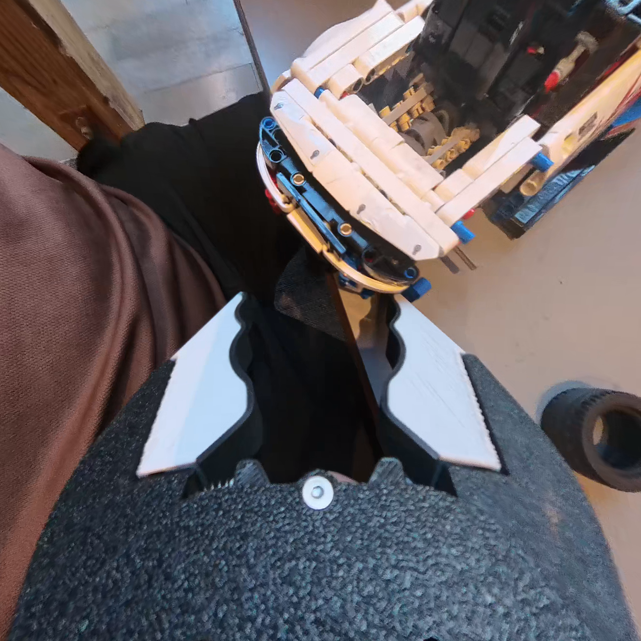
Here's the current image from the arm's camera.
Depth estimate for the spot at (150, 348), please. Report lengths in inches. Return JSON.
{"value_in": 5.7}
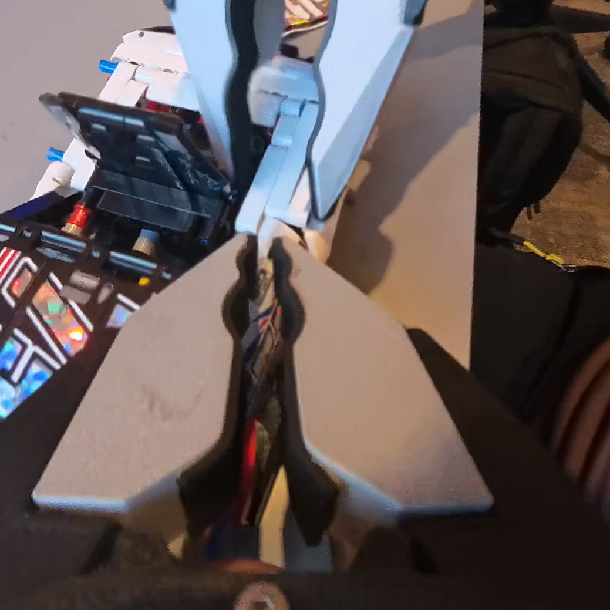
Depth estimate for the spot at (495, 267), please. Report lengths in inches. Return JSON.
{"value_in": 13.5}
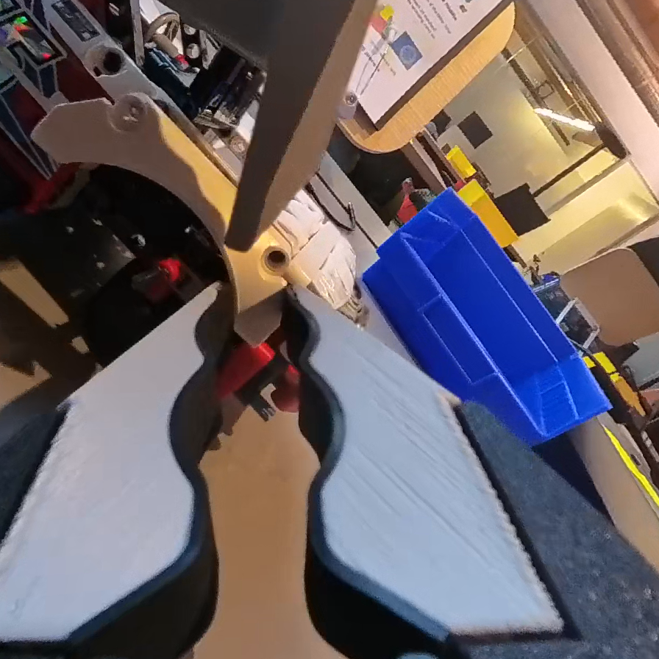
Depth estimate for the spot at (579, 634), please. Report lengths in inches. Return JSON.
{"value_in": 2.6}
